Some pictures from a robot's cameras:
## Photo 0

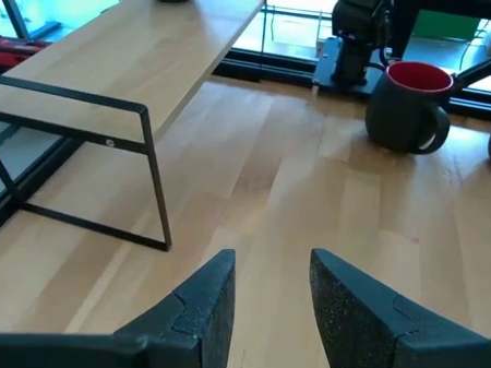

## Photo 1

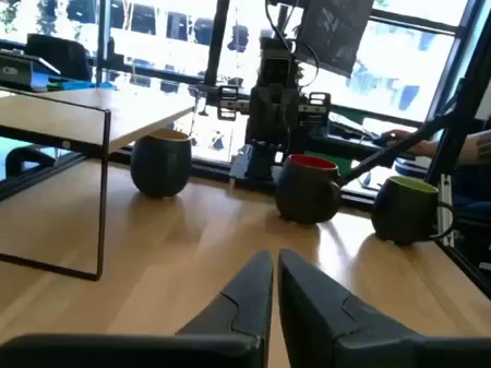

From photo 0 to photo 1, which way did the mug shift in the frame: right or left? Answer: left
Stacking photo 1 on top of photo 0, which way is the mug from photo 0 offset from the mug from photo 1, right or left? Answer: right
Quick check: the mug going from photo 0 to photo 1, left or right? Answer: left
